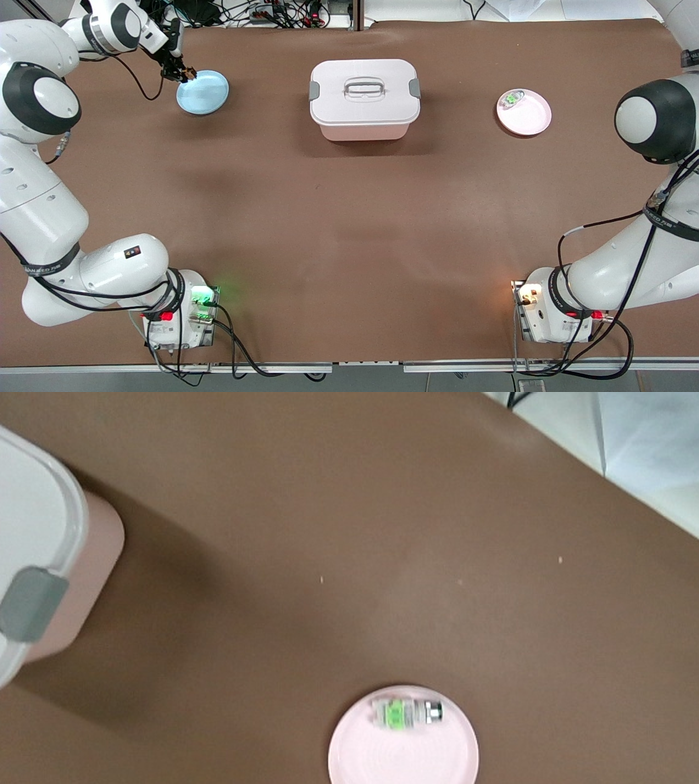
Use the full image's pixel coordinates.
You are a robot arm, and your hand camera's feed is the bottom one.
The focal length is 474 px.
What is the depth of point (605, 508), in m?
0.580
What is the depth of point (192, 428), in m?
0.540
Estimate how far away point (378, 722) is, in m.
0.568
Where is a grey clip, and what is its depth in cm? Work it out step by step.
Location: (30, 603)
Edge pixels: (10, 640), (48, 569)
Size in the image = sqrt((48 - 10)^2 + (640 - 569)^2) = 81 px
Real size: about 6.9 cm
Depth = focal length * real size / size in the image = 474 * 6.9 / 81 = 40.4 cm
